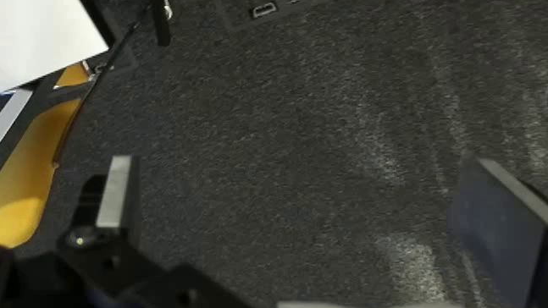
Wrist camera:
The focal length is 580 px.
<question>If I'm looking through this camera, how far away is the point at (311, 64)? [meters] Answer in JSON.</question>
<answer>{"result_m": 1.45}</answer>
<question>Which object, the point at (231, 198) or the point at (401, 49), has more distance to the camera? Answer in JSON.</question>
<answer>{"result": "point at (231, 198)"}</answer>
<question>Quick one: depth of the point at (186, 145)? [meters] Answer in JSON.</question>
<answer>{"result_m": 1.62}</answer>
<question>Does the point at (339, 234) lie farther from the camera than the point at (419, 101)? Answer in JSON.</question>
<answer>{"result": true}</answer>
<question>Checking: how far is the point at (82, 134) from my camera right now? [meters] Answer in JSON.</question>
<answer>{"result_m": 1.60}</answer>
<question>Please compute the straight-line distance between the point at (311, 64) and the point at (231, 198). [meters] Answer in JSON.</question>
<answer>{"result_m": 0.50}</answer>
